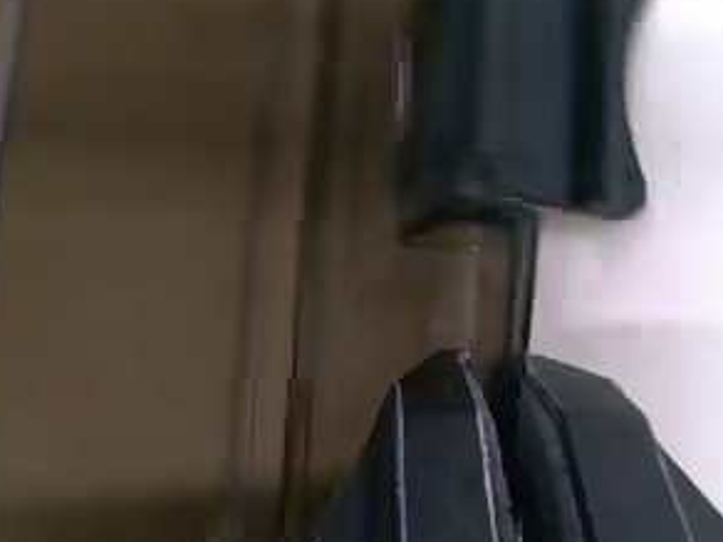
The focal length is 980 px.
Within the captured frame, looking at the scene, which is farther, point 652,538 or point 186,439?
point 186,439

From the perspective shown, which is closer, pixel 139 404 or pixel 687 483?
pixel 687 483

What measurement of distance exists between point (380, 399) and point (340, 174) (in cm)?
2.5

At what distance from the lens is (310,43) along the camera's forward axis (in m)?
0.112

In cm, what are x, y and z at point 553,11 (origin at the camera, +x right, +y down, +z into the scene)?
(2.0, -2.7, 10.5)

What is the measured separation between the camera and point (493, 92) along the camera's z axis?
0.099 m

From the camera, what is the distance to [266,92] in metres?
0.109

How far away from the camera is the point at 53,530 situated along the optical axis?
91 millimetres

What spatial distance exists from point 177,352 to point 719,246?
2.60 inches

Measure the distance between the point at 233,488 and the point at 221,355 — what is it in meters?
0.014

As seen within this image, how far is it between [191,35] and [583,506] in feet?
0.225

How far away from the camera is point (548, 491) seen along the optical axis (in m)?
0.071

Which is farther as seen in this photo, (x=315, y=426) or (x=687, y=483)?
(x=315, y=426)

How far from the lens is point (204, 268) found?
0.102m

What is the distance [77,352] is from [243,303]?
0.017m

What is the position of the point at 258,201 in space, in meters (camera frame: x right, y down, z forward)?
(-0.011, -0.007, 0.105)

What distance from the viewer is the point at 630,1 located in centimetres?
10.9

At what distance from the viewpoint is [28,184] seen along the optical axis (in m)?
0.101

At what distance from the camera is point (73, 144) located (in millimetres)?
103

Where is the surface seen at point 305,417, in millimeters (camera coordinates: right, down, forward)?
(-6, 15, 98)

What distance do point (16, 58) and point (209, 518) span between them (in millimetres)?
53
